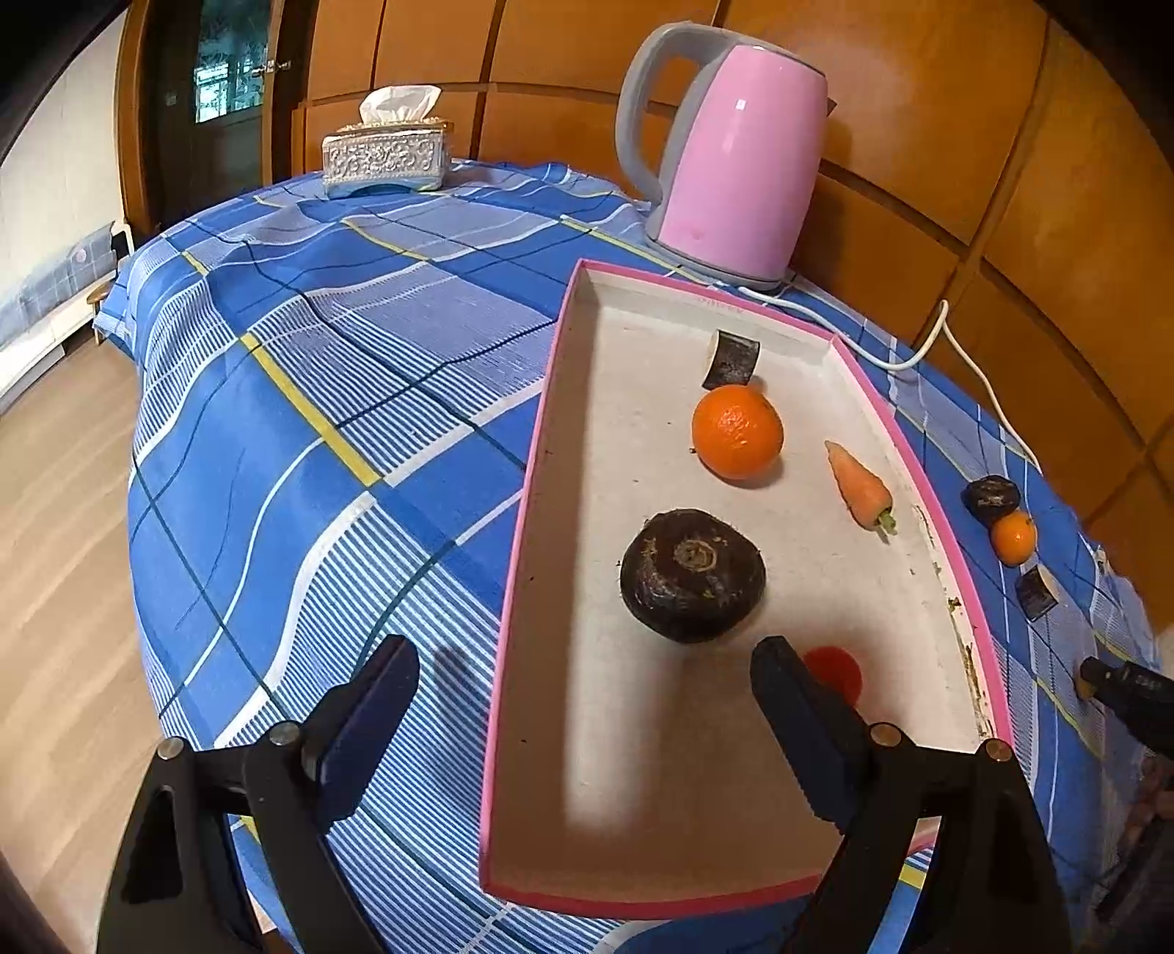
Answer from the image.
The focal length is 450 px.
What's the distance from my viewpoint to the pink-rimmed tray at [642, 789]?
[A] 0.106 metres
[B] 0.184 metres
A
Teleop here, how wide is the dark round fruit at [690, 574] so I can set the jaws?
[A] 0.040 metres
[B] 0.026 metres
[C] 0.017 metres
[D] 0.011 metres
A
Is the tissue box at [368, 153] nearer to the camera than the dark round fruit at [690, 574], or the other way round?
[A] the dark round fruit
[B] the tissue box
A
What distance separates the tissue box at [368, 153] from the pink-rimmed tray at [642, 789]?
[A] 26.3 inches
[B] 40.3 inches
A
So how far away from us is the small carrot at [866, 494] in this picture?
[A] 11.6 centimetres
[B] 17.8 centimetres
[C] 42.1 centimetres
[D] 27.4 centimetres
B
